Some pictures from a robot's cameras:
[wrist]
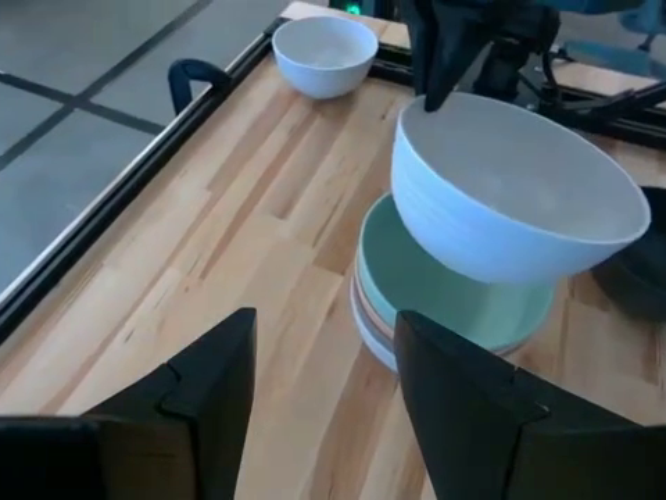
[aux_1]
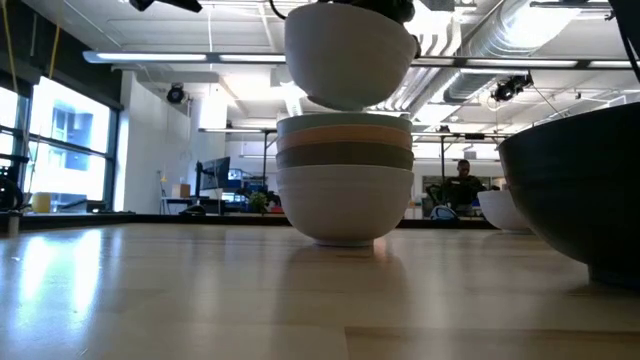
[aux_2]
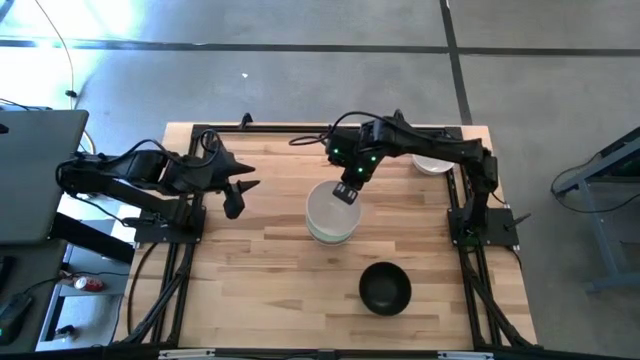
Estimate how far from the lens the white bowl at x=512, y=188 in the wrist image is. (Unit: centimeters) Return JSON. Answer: {"result_cm": 33.1}
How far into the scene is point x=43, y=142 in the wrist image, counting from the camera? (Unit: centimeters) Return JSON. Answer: {"result_cm": 186.4}
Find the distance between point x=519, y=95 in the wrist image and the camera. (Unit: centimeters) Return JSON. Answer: {"result_cm": 68.0}
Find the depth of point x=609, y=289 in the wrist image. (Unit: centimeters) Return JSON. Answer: {"result_cm": 46.6}
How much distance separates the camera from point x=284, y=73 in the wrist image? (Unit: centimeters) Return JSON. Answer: {"result_cm": 63.8}
